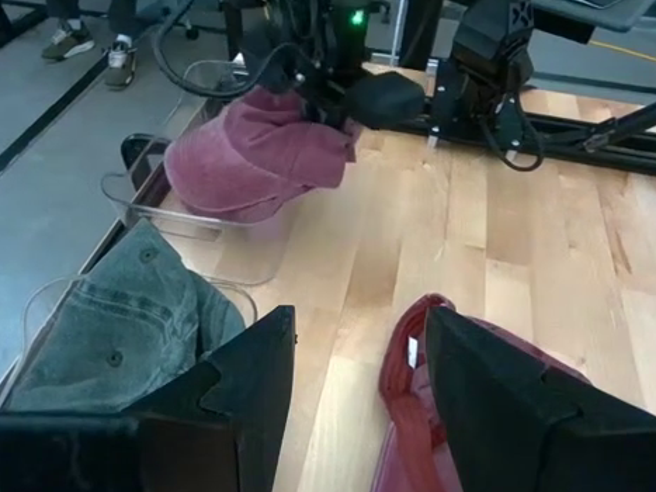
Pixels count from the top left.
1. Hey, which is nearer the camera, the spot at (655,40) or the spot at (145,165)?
spot at (145,165)
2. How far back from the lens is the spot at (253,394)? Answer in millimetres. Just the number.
72
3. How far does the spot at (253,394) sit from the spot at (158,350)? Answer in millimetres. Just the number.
210
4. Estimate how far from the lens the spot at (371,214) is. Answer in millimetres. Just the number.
556
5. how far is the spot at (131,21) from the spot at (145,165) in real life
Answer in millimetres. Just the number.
2188
